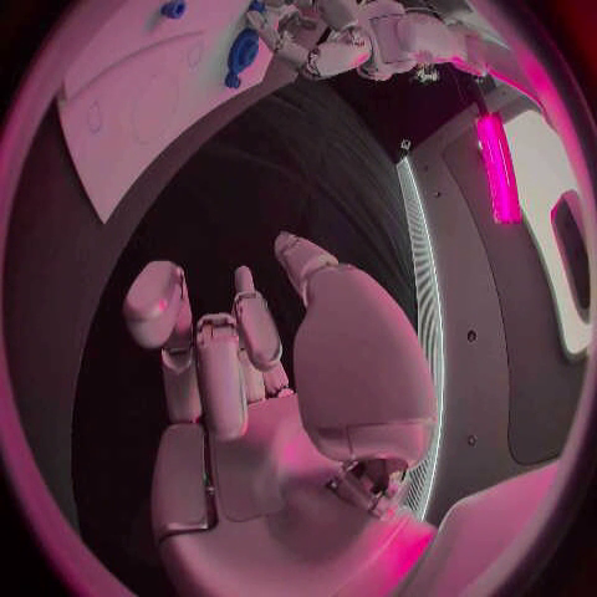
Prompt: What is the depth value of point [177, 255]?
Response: 185 mm

